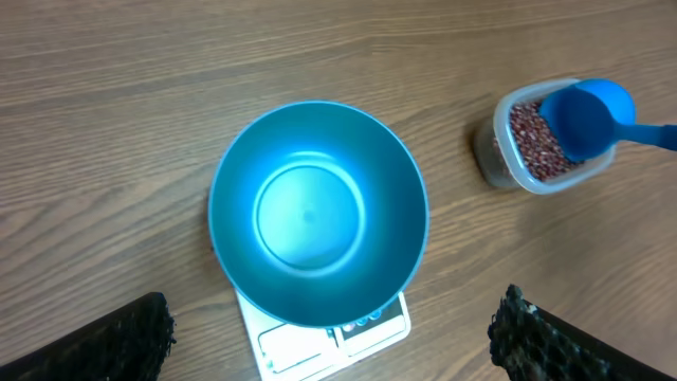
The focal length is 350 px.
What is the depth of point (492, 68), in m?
0.467
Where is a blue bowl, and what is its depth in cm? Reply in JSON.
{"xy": [318, 199], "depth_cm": 31.8}
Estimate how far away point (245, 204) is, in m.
0.286
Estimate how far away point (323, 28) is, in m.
0.395
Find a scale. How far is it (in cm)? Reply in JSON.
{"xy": [299, 354], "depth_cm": 31.2}
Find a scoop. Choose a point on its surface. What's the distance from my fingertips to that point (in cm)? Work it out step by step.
Where the fingertips would meet: at (336, 313), depth: about 9.5 cm
Scoop: at (586, 110), depth: about 36.6 cm
Ahead = object depth - fingertip depth = 36.6 - 9.5 = 27.1 cm
Right of the fingertips: about 26.6 cm
Down from the fingertips: about -12.0 cm
Distance = sqrt(ahead^2 + right^2 + down^2) = sqrt(27.1^2 + 26.6^2 + (-12.0)^2) = 39.8 cm
